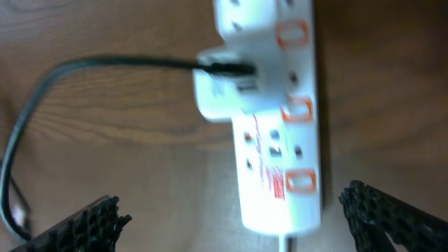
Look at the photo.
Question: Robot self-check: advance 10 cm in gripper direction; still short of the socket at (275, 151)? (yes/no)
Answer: no

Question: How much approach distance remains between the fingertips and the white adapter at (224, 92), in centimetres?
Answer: 8

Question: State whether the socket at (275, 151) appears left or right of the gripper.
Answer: right

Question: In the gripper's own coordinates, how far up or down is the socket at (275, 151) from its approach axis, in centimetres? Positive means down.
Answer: 2

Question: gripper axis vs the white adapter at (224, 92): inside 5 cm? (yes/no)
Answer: yes

